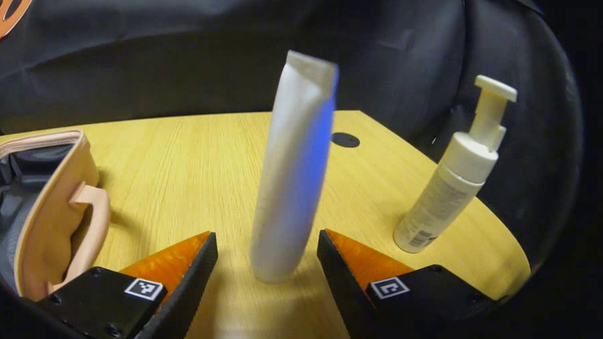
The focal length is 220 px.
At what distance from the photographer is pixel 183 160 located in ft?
0.836

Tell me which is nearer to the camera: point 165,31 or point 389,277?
point 389,277

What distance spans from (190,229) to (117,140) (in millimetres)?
242

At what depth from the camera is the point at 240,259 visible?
163 mm

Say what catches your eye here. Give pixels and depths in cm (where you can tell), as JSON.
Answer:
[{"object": "white tube", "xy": [290, 169]}, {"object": "bench", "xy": [192, 169], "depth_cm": 24.5}, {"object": "pump bottle", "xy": [452, 182], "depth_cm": 12.7}, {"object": "suitcase", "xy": [37, 202]}]

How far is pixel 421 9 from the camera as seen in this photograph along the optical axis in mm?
341

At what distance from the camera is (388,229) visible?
0.212 m

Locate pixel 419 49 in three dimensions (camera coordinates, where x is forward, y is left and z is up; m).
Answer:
(0.420, -0.332, 0.340)

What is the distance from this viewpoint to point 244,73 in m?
0.334

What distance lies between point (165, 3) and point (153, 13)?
2.7 cm

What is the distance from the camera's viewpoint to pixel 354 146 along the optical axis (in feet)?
1.135

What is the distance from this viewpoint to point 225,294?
0.131 m

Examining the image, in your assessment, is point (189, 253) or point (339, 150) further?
point (339, 150)

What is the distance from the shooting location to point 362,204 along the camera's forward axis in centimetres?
24.0

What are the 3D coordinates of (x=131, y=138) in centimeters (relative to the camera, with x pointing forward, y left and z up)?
(26.6, 27.7, 5.0)

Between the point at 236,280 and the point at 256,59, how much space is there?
14.50 inches

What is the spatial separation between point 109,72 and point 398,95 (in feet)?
2.145

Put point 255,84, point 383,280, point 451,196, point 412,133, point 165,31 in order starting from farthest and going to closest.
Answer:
point 412,133
point 255,84
point 165,31
point 451,196
point 383,280
